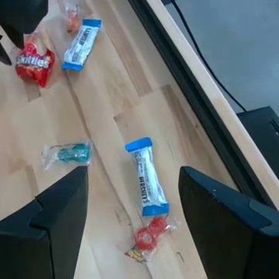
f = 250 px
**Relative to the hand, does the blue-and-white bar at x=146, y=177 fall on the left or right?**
right

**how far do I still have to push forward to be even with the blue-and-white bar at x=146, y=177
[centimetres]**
about 15.9 cm

